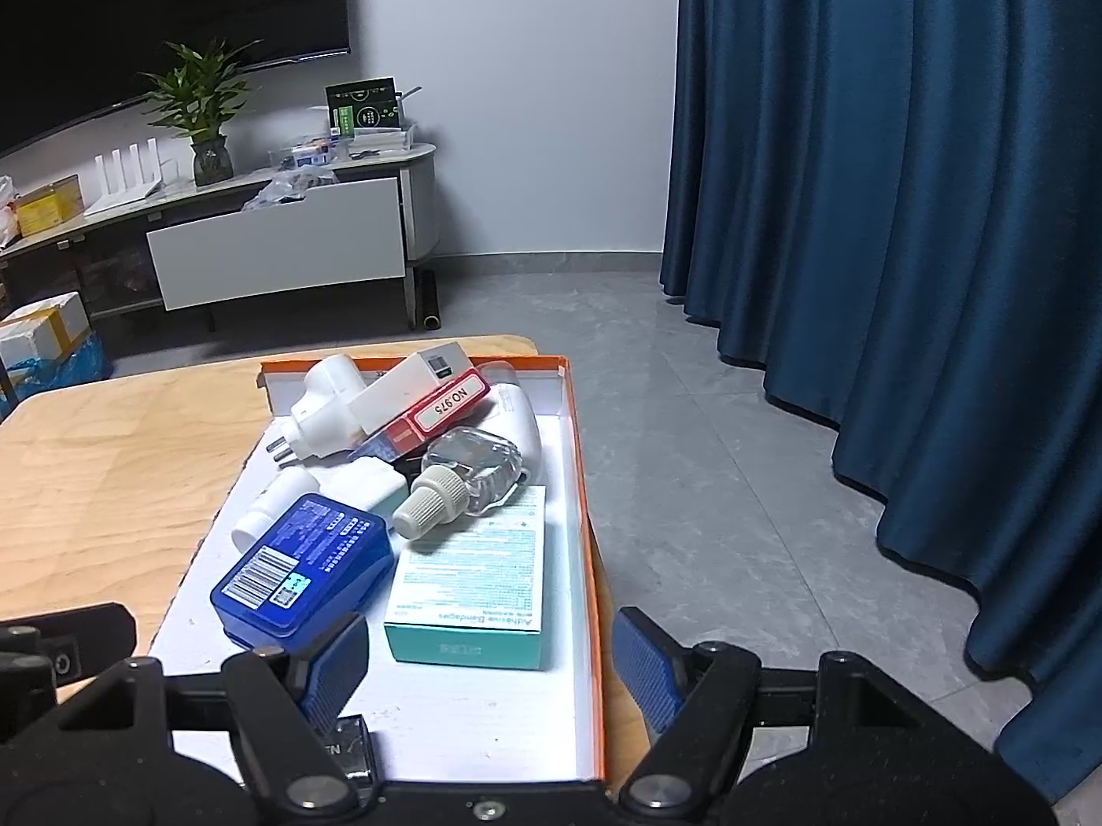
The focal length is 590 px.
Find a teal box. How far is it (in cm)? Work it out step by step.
Location: (466, 598)
Endpoints: (395, 575), (542, 577)
Apparent span = √((542 - 395)² + (577 - 575)²) = 147 px
Physical span ≈ 6.8 cm
Depth = focal length × physical span / apparent span = 590 × 6.8 / 147 = 27.3 cm
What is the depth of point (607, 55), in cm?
128.2
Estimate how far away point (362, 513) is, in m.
0.301
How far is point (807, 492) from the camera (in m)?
0.932
